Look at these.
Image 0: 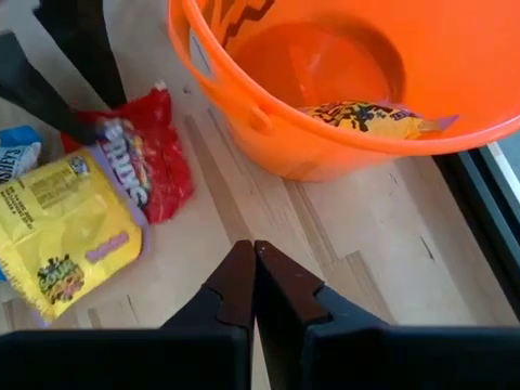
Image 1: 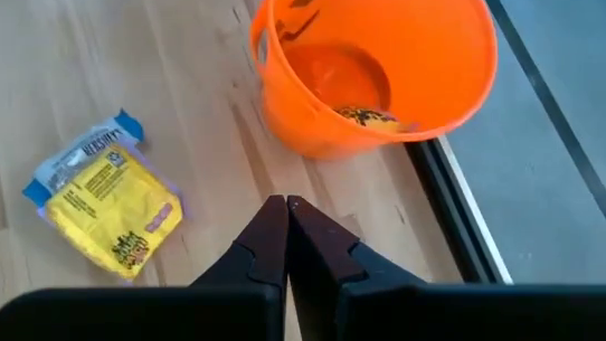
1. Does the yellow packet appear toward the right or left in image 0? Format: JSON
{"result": "left"}
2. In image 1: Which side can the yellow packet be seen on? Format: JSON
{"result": "left"}
